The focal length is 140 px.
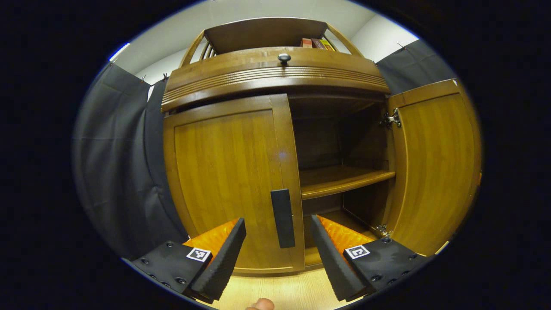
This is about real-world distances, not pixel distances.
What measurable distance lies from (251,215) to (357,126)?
453mm

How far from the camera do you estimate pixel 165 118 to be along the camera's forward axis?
0.224 m

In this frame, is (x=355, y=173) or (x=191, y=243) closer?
(x=191, y=243)

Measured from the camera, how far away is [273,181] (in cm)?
24.1

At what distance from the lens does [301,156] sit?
57.9cm

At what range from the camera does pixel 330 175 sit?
1.274 feet

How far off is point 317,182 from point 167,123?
39.6cm

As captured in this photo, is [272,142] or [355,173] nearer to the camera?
[272,142]

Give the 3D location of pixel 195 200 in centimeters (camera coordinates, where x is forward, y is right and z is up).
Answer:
(23.7, -16.5, -10.2)

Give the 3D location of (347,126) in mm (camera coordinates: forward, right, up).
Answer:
(483, 289, 138)

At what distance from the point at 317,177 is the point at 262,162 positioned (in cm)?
22.7

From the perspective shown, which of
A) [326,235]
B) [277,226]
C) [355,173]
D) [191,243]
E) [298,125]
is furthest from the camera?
[298,125]

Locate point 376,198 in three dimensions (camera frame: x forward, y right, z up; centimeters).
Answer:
(34.9, 33.6, -15.5)

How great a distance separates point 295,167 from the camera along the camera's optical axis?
24.1cm

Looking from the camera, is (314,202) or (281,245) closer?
(281,245)

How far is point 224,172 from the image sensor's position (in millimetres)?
238

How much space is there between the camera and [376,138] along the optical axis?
0.323m

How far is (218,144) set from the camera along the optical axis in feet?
0.773

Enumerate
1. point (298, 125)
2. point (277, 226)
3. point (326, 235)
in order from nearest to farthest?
point (326, 235), point (277, 226), point (298, 125)

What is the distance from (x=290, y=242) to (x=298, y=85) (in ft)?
1.131

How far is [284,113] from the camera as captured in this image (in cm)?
23.7

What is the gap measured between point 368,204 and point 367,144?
0.249m

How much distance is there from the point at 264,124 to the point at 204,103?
0.445ft
